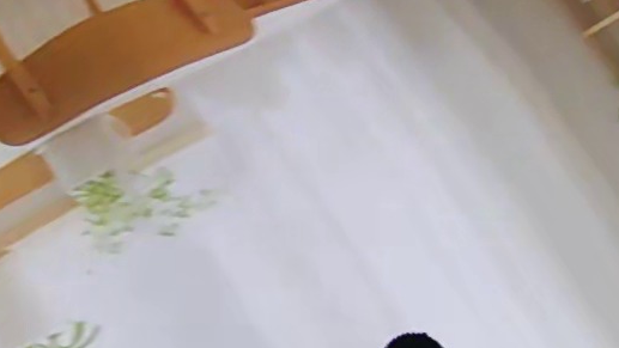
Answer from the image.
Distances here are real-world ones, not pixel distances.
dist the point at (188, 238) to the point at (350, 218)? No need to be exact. 4 in.
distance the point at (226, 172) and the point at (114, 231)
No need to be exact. 3 in.
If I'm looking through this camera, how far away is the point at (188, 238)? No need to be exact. 15 in.
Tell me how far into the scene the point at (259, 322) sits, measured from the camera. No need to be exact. 14 in.
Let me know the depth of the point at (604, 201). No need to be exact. 18 in.
